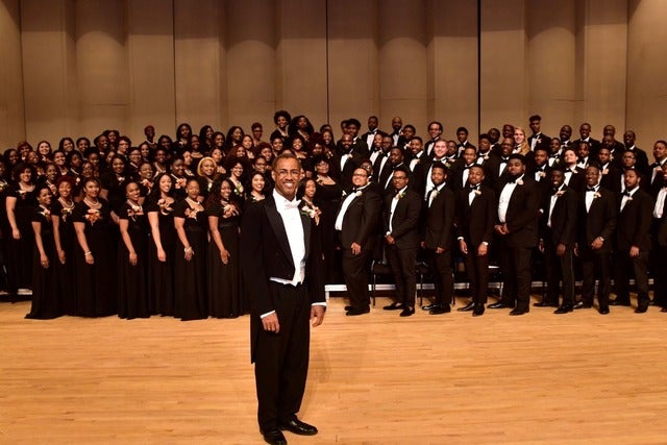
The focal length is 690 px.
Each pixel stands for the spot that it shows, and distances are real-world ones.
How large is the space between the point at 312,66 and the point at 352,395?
8750 millimetres

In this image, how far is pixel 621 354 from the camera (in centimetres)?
561

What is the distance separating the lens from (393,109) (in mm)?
12625

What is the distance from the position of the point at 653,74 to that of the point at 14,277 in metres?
10.1

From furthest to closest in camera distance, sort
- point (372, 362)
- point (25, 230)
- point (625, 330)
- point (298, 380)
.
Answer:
point (25, 230) → point (625, 330) → point (372, 362) → point (298, 380)

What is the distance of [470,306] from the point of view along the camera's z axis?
746cm

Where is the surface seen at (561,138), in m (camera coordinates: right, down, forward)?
(3.17, -1.18, 9.63)

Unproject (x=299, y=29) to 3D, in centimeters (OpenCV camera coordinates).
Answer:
(-61, -346, 1240)

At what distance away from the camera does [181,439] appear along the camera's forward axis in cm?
394

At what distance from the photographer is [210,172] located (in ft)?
24.3

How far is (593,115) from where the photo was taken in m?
12.2

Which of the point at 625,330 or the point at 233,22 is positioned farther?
the point at 233,22

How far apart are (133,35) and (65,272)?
612 centimetres

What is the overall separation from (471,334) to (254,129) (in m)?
4.46

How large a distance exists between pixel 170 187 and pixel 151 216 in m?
0.38

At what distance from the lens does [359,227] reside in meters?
7.34

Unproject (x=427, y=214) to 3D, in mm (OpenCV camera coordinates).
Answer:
(1012, -89, 7418)

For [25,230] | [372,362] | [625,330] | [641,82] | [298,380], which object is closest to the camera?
[298,380]

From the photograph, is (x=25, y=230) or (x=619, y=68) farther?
(x=619, y=68)

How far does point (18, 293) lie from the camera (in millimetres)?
8242

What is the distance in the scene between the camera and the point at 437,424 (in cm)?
413

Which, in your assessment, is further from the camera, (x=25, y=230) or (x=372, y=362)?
(x=25, y=230)

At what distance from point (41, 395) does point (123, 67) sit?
28.7ft
